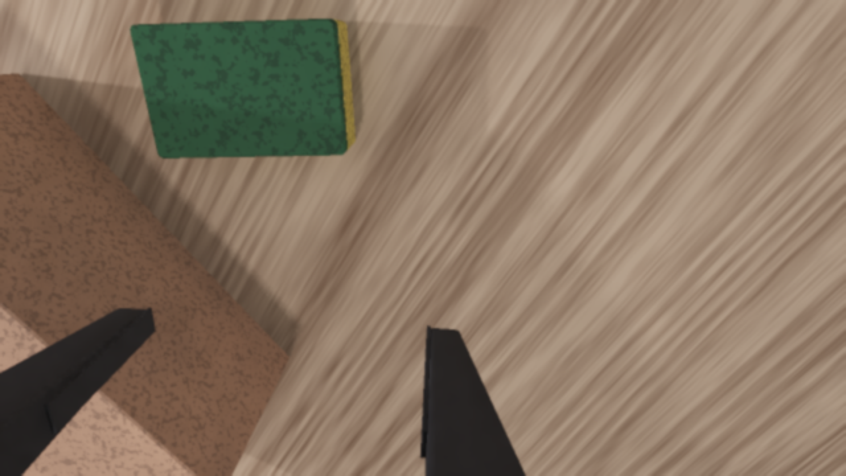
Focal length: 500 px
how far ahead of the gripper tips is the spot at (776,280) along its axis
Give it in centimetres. approx. 15.6 cm
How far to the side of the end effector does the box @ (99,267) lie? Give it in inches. 4.6 in to the left
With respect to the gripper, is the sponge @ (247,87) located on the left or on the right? left
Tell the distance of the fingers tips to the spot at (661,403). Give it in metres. approx. 0.273 m
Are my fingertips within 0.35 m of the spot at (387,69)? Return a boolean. true
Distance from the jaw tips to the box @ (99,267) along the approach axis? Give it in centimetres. approx. 10.5 cm
